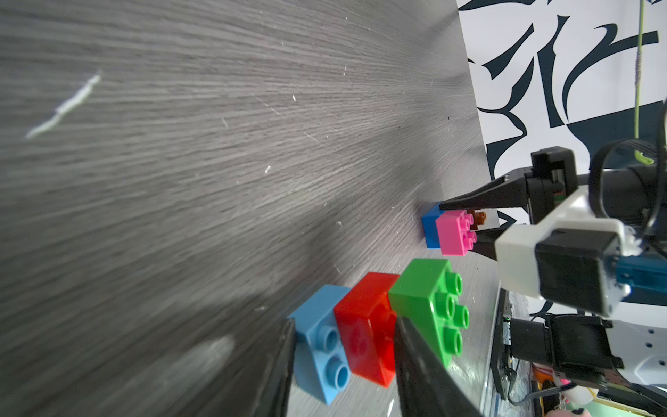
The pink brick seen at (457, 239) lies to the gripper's right.
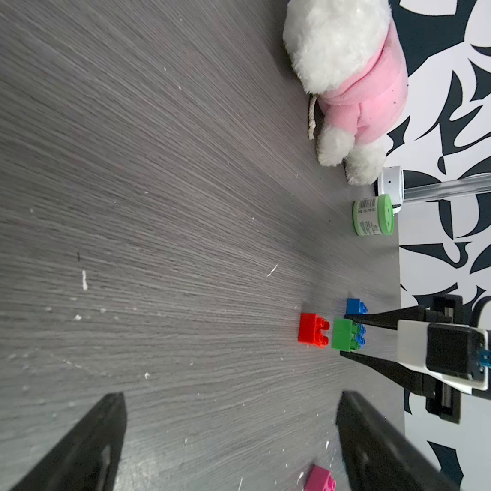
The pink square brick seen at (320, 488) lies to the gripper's right.
